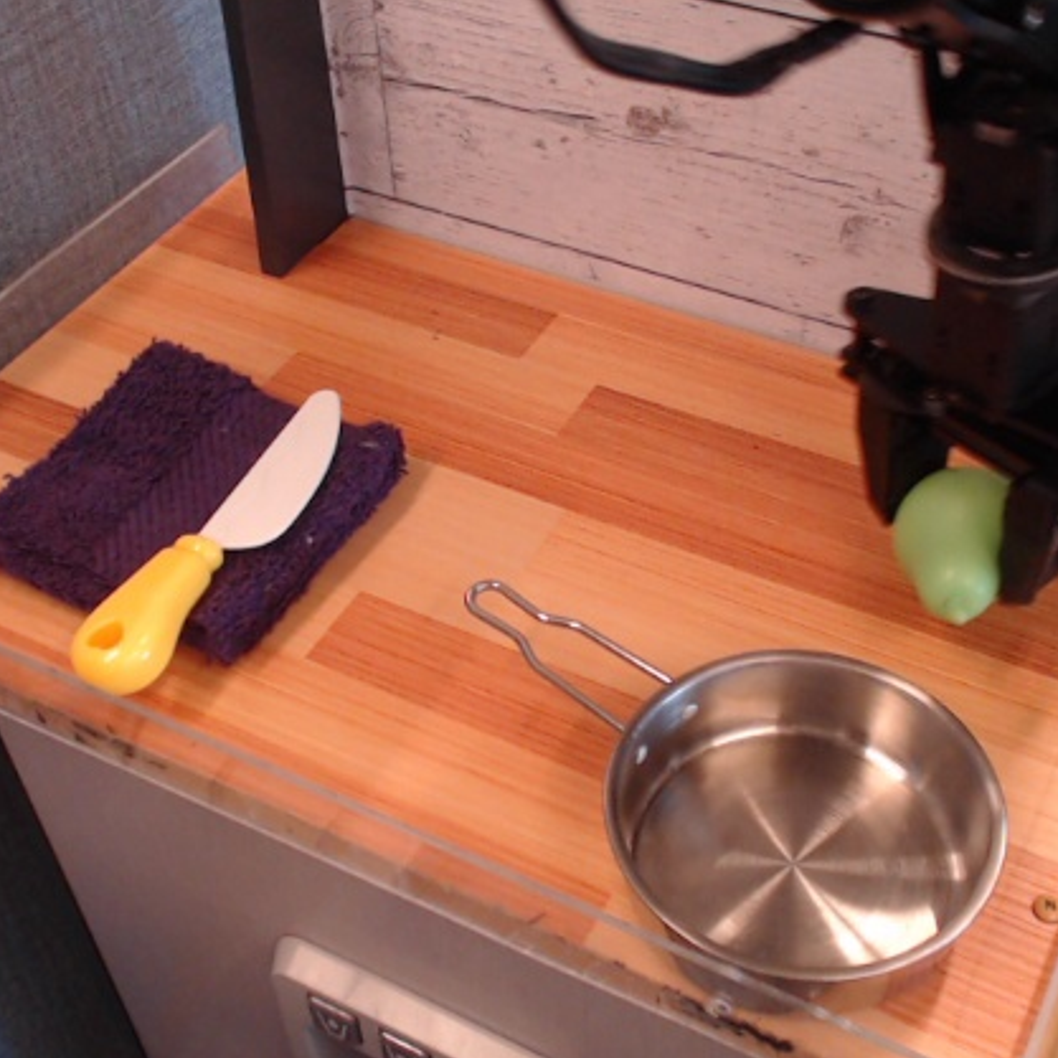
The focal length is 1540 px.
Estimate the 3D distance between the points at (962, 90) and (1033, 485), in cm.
10.2
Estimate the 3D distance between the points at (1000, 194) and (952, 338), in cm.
4.9
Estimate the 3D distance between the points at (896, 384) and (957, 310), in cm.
4.6
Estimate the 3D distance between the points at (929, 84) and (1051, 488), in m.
0.109
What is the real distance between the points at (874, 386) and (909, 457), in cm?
3.0
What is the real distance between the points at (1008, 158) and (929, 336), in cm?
6.4
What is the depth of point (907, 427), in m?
0.440
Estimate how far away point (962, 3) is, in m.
0.283
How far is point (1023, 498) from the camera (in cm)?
40.3
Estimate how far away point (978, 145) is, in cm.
35.1
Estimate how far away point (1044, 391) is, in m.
0.400
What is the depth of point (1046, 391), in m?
0.400
